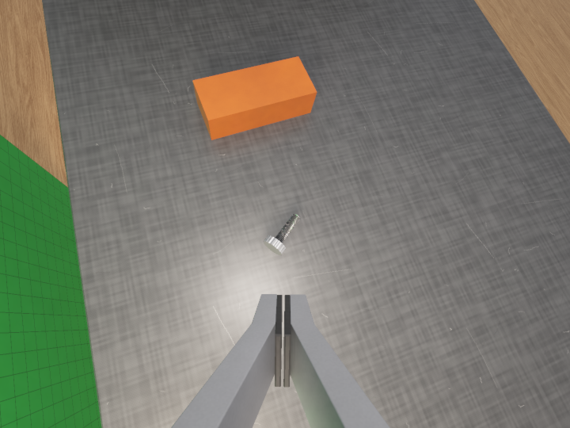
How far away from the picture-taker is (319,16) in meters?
0.459

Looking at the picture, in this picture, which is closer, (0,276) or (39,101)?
(0,276)

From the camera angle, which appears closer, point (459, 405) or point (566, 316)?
point (459, 405)

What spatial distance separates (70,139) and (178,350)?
0.844 ft

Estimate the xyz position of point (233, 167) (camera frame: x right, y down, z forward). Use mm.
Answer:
(-59, -53, 362)

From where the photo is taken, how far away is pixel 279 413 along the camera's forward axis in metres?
0.287

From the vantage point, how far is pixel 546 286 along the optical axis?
1.191ft

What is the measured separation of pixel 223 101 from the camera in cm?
34.5

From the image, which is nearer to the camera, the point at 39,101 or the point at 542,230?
the point at 542,230

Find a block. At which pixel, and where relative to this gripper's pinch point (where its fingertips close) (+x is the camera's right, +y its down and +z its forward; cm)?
[254, 97], offset (-3.3, -17.6, 21.4)

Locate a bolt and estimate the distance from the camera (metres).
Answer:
(281, 236), 0.326 metres

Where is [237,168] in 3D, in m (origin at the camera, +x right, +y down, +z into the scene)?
(-0.054, -0.053, 0.362)

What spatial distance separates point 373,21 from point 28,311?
0.896 metres

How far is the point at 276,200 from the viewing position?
35.5 centimetres

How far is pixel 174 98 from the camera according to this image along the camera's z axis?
0.382 meters

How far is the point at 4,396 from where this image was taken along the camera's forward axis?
571 millimetres

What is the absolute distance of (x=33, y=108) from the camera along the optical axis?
1200 mm

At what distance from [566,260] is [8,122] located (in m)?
1.631

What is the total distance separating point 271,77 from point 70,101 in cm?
23.5
